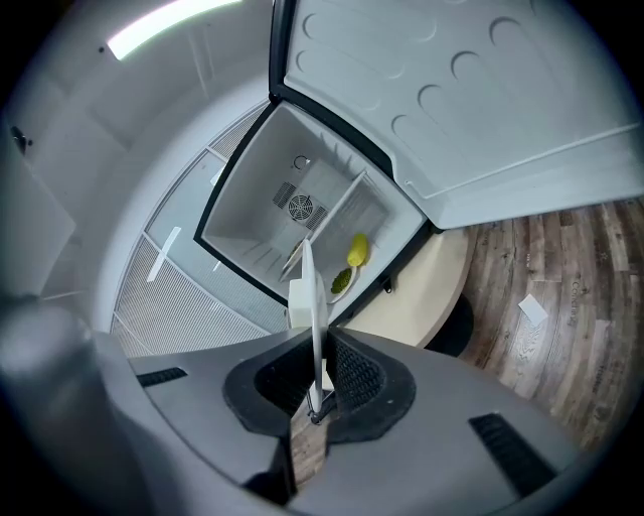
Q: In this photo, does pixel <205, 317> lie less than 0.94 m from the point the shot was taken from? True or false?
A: False
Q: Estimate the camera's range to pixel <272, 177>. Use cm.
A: The depth is 46.5 cm.
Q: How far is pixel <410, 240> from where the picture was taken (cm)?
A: About 33.0 cm.
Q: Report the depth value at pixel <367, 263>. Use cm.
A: Looks like 41.4 cm.
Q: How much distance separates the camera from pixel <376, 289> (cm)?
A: Depth: 40.0 cm.
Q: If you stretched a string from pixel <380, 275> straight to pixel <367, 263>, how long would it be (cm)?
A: I'd say 6.4 cm.
